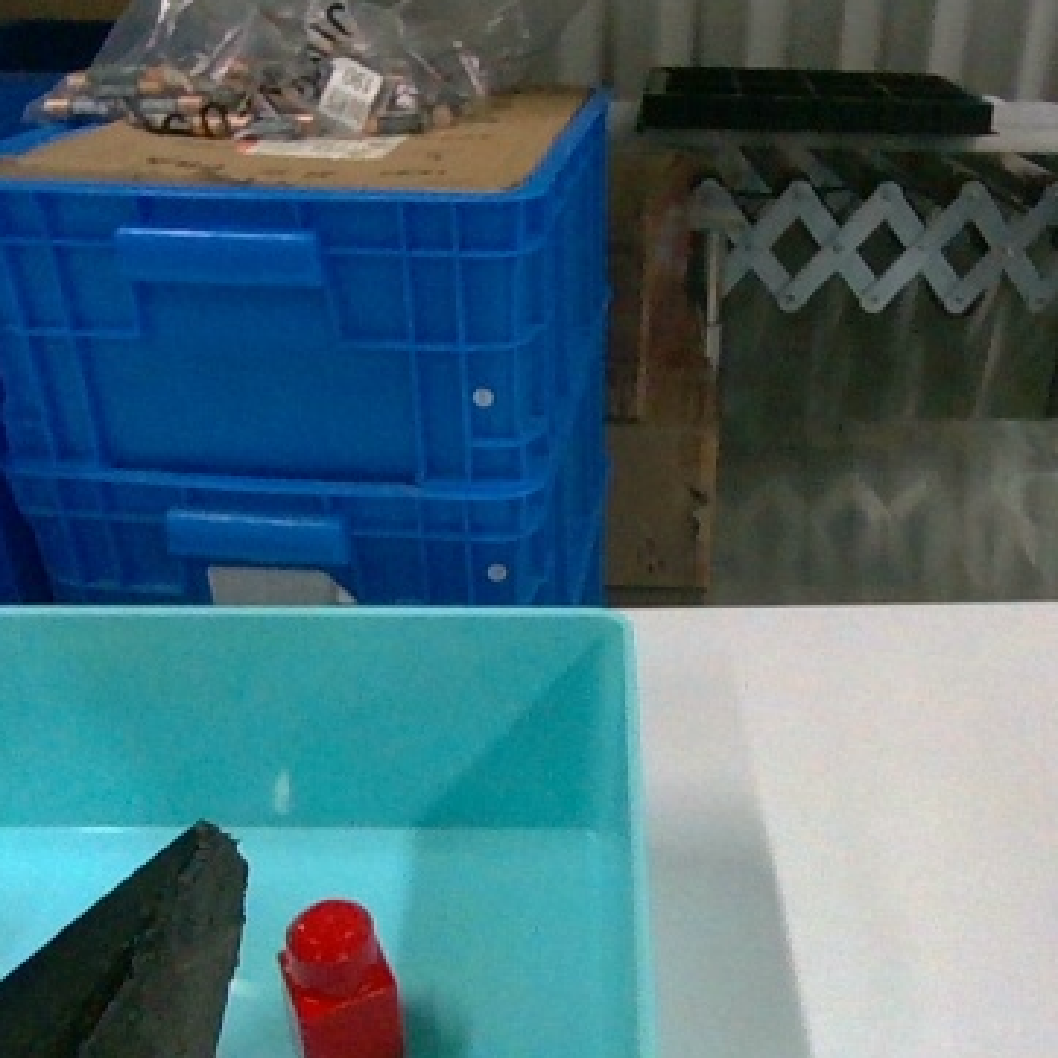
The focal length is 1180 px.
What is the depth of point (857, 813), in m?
0.493
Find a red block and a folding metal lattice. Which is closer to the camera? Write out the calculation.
Red block: at (337, 1003), depth ≈ 35.4 cm
Folding metal lattice: at (945, 244), depth ≈ 151.6 cm
Comparison: 35.4 < 151.6
Closer to the camera: red block
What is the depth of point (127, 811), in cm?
46.9
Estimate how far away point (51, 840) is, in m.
0.468
